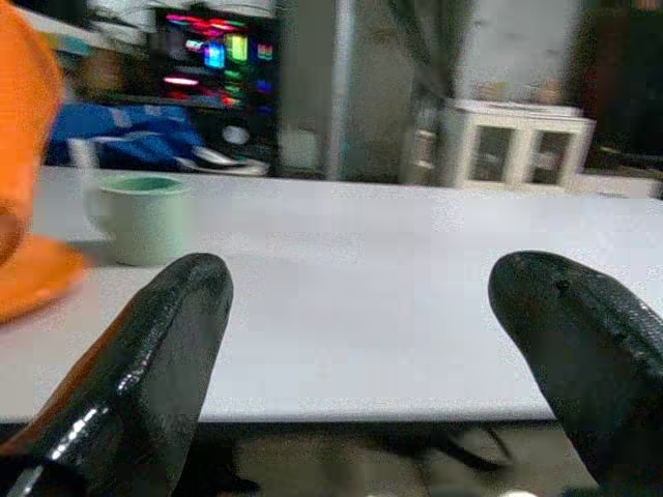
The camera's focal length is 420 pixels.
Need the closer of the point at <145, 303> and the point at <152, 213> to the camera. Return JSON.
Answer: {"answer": "point at <145, 303>"}
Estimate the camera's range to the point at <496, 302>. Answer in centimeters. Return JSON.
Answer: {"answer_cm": 10.2}
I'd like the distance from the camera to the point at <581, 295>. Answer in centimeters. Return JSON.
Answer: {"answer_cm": 7.3}
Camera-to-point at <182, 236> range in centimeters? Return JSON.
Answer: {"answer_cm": 47.1}
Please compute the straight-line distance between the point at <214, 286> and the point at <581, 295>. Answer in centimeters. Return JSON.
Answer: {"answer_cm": 7.2}
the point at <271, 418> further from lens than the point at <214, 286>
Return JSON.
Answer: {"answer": true}
